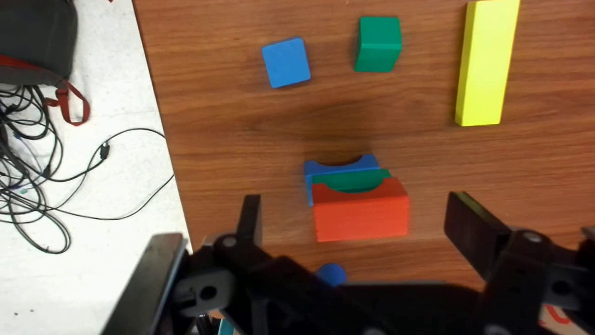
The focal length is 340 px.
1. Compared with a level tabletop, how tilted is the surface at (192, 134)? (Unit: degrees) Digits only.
0
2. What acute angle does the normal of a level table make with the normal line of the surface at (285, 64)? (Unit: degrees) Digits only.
2
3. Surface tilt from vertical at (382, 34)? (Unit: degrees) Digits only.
44
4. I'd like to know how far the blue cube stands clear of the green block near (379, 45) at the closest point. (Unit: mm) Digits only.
37
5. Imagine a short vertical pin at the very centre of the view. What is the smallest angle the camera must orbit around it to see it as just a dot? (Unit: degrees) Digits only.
24
